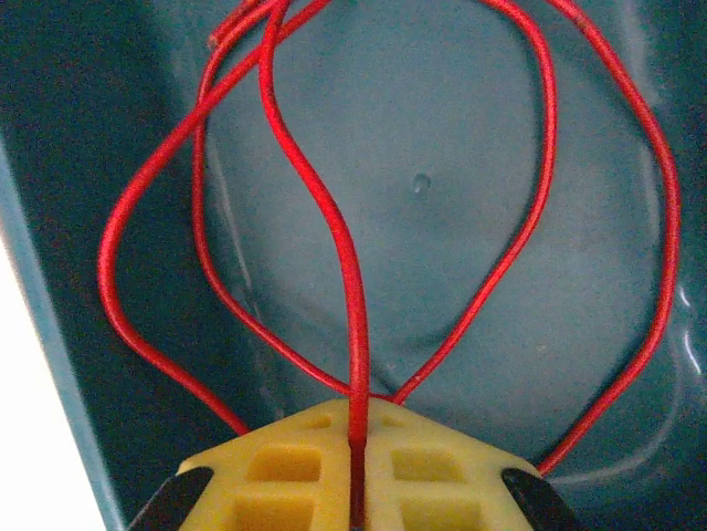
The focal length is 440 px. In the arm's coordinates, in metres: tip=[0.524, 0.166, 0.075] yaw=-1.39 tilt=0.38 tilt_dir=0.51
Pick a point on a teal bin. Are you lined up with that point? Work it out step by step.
Teal bin: at (411, 104)
Spot straight below the gripper: (376, 352)
Error right in the image ≈ 0.010 m
Error up in the image ≈ 0.078 m
Image right, in the arm's axes = (cos(yaw), sin(yaw)) = (cos(-1.39), sin(-1.39)) = (0.180, -0.984)
Image up, in the arm's axes = (-sin(yaw), cos(yaw)) = (0.984, 0.180)
Move = error right · image right + error up · image up = 0.010 · (0.180, -0.984) + 0.078 · (0.984, 0.180) = (0.079, 0.004) m
Target = tip + move = (0.524, 0.166) + (0.079, 0.004) = (0.603, 0.170) m
Distance to move = √(0.079² + 0.004²) = 0.079 m
Lined up (within 0.02 m)? 0.079 ≥ 0.02, so no
